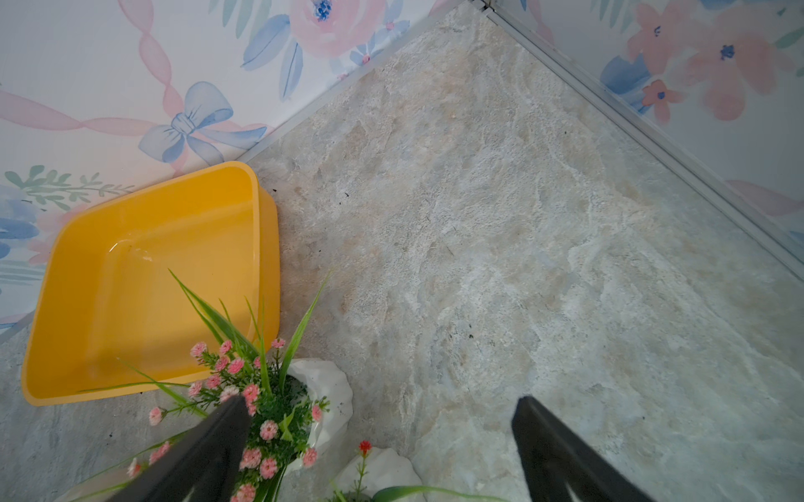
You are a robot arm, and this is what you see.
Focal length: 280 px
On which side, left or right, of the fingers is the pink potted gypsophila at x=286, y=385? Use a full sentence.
The side of the gripper that the pink potted gypsophila at x=286, y=385 is on is the left.
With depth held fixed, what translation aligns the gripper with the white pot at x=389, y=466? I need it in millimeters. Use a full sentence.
The lateral and vertical move bringing the gripper in line with the white pot at x=389, y=466 is 3 mm to the right and 198 mm down.
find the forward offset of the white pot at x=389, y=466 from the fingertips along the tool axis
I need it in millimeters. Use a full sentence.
Looking down the gripper's axis, the fingertips are behind the white pot at x=389, y=466 by 90 mm.
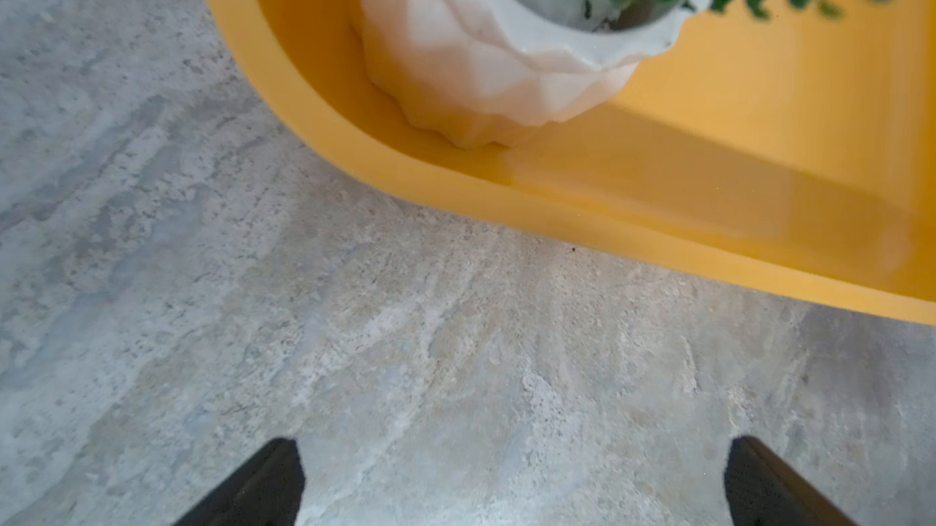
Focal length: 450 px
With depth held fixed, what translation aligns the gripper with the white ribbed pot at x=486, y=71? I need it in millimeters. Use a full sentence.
The lateral and vertical move bringing the gripper in line with the white ribbed pot is 7 mm to the left and 67 mm up.
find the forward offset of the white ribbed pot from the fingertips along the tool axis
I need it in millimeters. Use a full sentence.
Looking down the gripper's axis, the fingertips are behind the white ribbed pot by 41 mm.
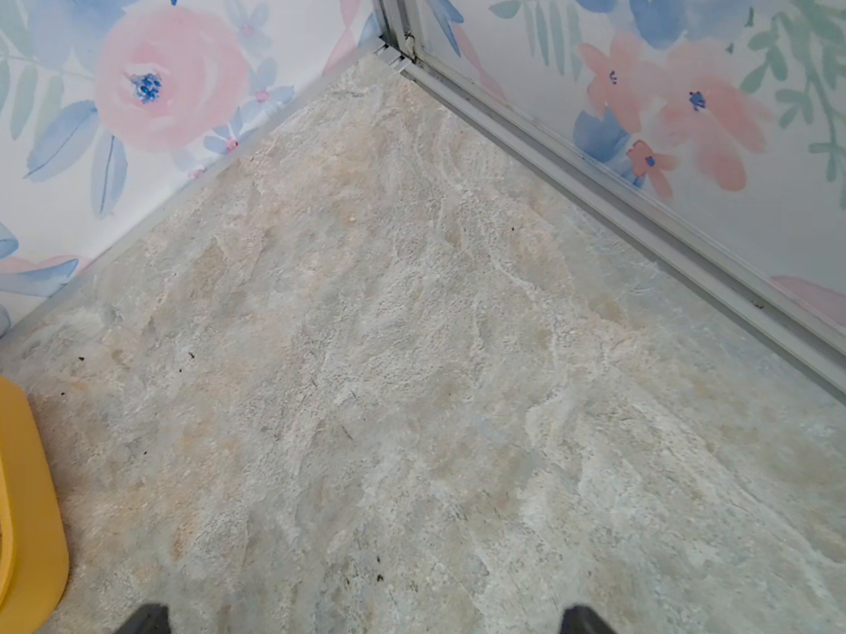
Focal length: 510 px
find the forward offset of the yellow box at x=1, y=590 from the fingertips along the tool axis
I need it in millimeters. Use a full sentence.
Looking down the gripper's axis, the fingertips are behind the yellow box by 158 mm.
